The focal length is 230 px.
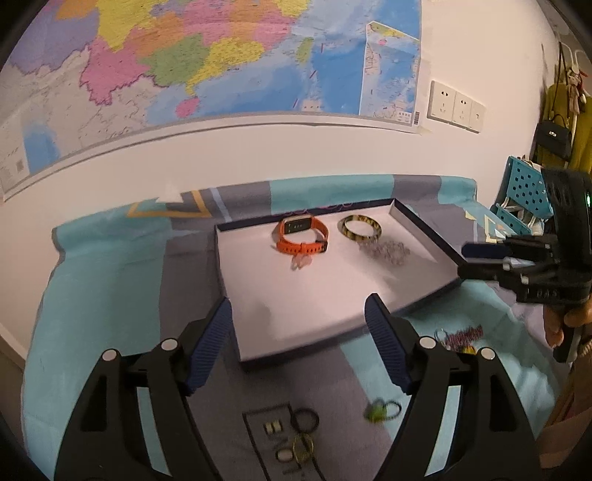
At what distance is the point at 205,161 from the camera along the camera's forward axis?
313mm

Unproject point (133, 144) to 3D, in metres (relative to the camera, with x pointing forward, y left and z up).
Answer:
(0.253, 0.245, 0.142)

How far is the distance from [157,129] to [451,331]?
46.4 centimetres

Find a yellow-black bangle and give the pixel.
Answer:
[361,226]

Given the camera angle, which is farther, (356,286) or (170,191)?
(170,191)

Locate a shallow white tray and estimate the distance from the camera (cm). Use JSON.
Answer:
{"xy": [259, 326], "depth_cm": 20.5}

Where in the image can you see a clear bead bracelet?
(387, 252)

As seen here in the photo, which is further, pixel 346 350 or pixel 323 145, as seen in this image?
pixel 323 145

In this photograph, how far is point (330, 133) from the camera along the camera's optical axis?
35.1cm

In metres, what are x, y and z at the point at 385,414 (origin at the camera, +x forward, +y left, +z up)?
(0.136, -0.073, -0.146)

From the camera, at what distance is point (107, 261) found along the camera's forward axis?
0.820 ft

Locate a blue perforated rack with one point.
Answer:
(525, 189)

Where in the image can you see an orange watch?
[302, 237]

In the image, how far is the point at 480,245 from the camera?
7.26 inches

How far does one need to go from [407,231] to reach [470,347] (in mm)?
214

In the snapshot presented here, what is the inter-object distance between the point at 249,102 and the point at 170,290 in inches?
10.75

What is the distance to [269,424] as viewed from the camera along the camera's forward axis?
0.13m

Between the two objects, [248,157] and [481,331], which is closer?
[481,331]

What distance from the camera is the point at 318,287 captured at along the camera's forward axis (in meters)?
0.25

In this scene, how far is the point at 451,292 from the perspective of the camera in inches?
9.58

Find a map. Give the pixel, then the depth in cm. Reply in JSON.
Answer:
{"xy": [185, 67], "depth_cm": 21.7}

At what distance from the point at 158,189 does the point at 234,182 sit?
0.13 meters

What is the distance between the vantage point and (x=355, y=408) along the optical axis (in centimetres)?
14.5
